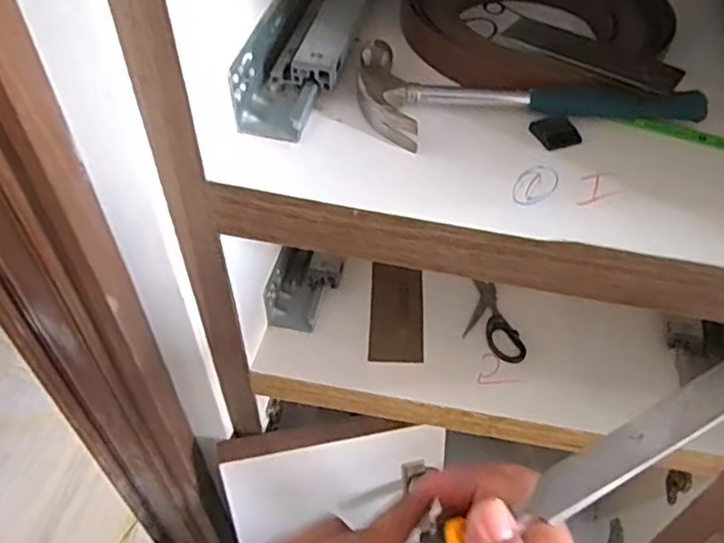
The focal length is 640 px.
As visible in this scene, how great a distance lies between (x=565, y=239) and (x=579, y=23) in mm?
235

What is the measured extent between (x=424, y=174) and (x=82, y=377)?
0.341 m

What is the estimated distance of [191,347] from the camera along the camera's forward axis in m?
0.535

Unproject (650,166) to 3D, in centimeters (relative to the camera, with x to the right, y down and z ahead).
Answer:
(19.7, -7.2, 42.1)

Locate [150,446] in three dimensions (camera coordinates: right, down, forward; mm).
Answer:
(-200, 167, 638)

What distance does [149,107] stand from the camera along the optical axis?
369 mm

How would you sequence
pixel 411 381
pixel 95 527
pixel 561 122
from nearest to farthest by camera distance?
pixel 561 122 < pixel 411 381 < pixel 95 527

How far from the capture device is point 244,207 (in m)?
0.416

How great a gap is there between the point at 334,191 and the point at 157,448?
37.0 cm

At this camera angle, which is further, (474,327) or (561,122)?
(474,327)

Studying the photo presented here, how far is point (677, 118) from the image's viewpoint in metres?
0.442

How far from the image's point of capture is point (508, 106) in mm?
447

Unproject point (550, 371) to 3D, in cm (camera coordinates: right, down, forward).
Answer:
(17.1, 9.0, 56.7)

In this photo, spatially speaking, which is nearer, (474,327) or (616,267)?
(616,267)

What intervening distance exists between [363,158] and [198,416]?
0.334m

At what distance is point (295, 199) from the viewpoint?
0.403 meters

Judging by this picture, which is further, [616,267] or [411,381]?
[411,381]

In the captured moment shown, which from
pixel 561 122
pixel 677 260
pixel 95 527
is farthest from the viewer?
pixel 95 527

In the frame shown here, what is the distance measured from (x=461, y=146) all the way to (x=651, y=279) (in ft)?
0.497

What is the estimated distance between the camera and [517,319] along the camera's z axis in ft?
1.992

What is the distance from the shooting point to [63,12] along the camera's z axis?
0.326 m

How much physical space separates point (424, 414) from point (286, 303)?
162mm

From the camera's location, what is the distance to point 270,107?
451 mm
